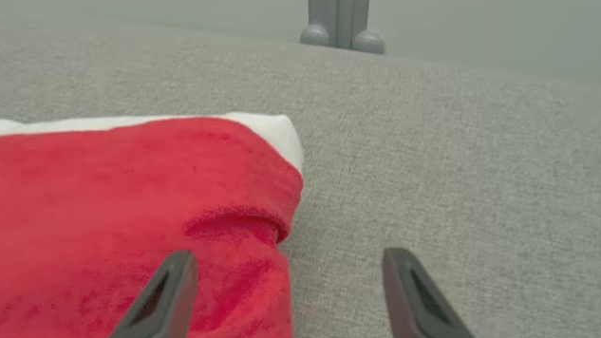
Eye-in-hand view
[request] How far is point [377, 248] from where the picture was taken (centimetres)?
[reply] 18.7 cm, roughly.
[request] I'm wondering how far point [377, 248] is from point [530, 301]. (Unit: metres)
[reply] Close to 0.058 m.
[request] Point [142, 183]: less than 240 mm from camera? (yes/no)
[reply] yes
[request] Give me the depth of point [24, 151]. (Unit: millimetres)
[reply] Close to 159 mm.
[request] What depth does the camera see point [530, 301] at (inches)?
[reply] Roughly 6.7 in from the viewpoint.
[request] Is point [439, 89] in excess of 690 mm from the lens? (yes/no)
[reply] no
